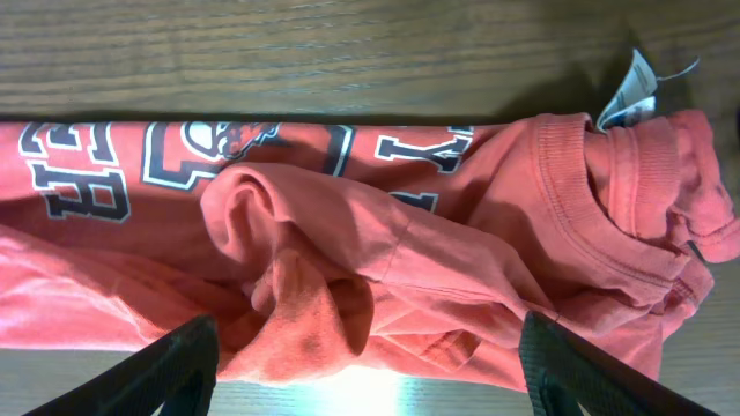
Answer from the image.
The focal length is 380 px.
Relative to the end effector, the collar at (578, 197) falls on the right.
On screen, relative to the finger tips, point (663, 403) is lower.
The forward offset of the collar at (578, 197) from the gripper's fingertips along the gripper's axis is 8.2cm.
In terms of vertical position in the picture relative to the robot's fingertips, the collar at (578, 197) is further up.
